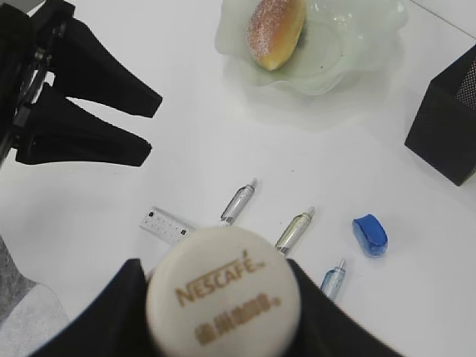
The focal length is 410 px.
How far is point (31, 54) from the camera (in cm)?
25.2
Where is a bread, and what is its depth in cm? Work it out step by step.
Pixel: (277, 29)
Endpoints: (248, 24), (298, 38)
Span in pixels = sqrt((298 - 248)^2 + (38 - 24)^2) = 52 px
Real span ≈ 6.9 cm
Distance from the camera = focal length * real span / span in pixels = 410 * 6.9 / 52 = 54.4 cm
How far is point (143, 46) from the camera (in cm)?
62.1
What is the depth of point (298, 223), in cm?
43.7
